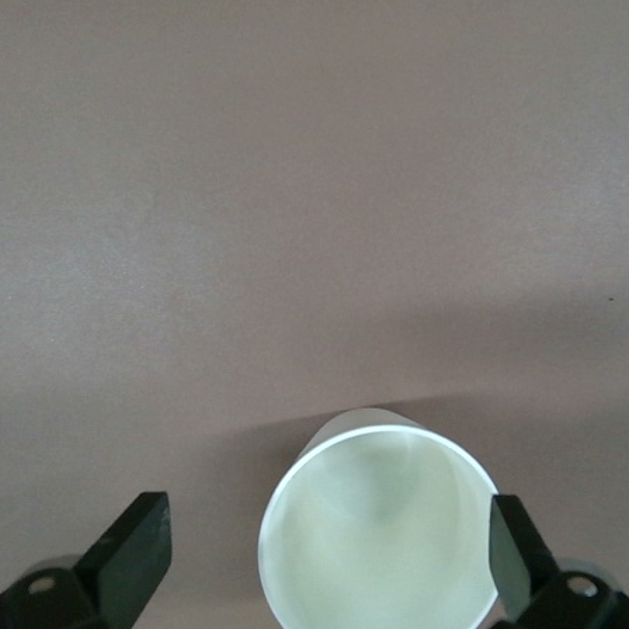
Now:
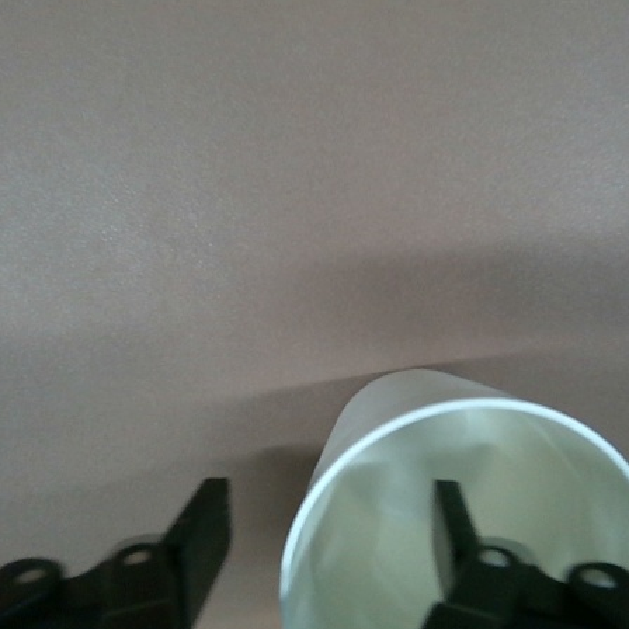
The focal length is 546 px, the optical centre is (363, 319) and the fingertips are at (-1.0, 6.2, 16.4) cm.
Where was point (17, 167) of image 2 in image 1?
[73, 262]
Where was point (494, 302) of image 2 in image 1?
[427, 356]
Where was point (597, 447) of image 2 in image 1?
[477, 473]
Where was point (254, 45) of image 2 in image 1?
[251, 170]
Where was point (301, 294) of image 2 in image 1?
[281, 352]
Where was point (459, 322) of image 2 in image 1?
[401, 371]
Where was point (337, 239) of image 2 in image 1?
[308, 311]
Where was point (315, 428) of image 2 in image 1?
[292, 454]
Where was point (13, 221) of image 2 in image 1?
[68, 301]
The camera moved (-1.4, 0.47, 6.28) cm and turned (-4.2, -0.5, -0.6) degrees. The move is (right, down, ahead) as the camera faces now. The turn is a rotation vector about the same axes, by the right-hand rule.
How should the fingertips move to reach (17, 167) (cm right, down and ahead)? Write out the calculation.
Match in image 1: (73, 262)
Lens distortion: small
Without the rotation = (73, 262) rotated by (4.2, 0.5, 0.6) degrees = (77, 218)
Disparity in x = 77 - 17 = 60 px
Pixels from centre = 77 - 363 = -286 px
Depth = (focal length * move right - pixels from centre * move ahead) / disparity = (546 * (-1.4) - (-286) * 6.28) / 60 = (-764.4 - (-1796.08)) / 60 = 1031.68 / 60 = 17.2 cm
Right of the camera ~ -11.0 cm
Down from the camera ~ -4.9 cm
From the fingertips = (right, down, depth) - fingertips = (-11.0, -4.9, 17.2) - (-1.0, 6.2, 16.4) = (-10.0, -11.1, 0.8) cm
Between the fingers? no
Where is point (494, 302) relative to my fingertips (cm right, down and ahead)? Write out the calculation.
Match in image 1: (427, 356)
Lens distortion: small
Without the rotation = (427, 356) rotated by (4.2, 0.5, 0.6) degrees = (432, 317)
Disparity in x = 432 - 494 = -62 px
Pixels from centre = 432 - 363 = 69 px
Depth = (focal length * move right - pixels from centre * move ahead) / disparity = (546 * (-1.4) - 69 * 6.28) / (-62) = (-764.4 - 433.32) / (-62) = -1197.72 / (-62) = 19.3 cm
Right of the camera = (x - centre x) * depth / focal length = (494 - 363) * 19.3 / 546 = 4.6 cm
Down from the camera = (y - centre y) * depth / focal length = (302 - 319) * 19.3 / 546 = -0.6 cm
From the fingertips = (right, down, depth) - fingertips = (4.6, -0.6, 19.3) - (-1.0, 6.2, 16.4) = (5.6, -6.8, 2.9) cm
Between the fingers? no
